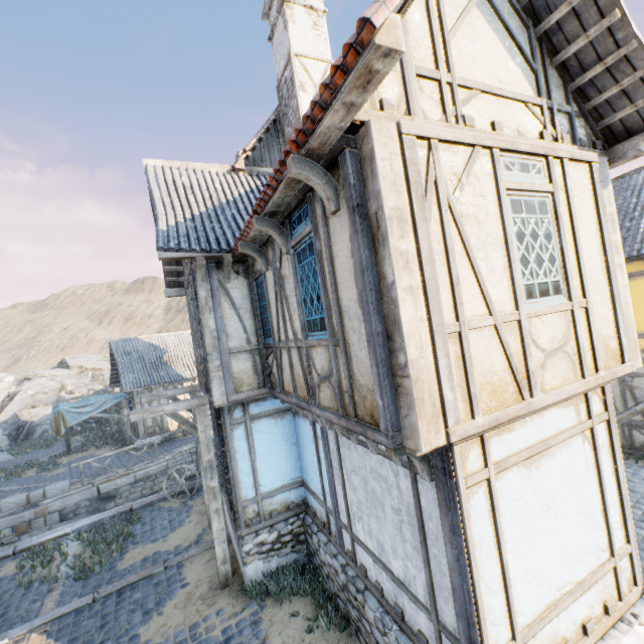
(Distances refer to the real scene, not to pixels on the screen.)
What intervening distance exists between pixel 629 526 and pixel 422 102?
6025 millimetres

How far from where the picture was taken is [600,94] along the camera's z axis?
4.37 m

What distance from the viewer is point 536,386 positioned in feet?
11.4

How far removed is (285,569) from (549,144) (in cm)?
898

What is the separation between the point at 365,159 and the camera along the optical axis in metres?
3.01

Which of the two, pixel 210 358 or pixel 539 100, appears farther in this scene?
pixel 210 358

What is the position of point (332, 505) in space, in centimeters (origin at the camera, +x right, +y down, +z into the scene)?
(20, 346, 606)

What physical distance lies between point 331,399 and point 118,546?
28.8 ft

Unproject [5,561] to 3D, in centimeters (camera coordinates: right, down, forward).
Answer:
(-899, 682, 915)

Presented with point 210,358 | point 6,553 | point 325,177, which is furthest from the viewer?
point 6,553

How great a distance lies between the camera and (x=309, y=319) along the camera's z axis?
14.7ft

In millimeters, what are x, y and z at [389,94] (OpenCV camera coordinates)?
(662, -2222, 3139)

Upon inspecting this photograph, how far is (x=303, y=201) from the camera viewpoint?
13.7 ft

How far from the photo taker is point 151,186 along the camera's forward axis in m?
7.38

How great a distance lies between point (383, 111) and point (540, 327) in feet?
9.41

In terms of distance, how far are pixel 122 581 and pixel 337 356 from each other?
8.33m

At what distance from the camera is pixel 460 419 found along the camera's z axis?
9.83 feet

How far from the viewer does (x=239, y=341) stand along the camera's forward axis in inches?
265

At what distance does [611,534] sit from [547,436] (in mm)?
1763

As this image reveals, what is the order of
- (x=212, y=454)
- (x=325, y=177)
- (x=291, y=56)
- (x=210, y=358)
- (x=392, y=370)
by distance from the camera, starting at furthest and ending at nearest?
(x=291, y=56), (x=212, y=454), (x=210, y=358), (x=325, y=177), (x=392, y=370)

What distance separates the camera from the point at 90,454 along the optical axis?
1867cm

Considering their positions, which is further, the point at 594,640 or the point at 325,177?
the point at 594,640

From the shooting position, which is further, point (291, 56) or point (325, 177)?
point (291, 56)
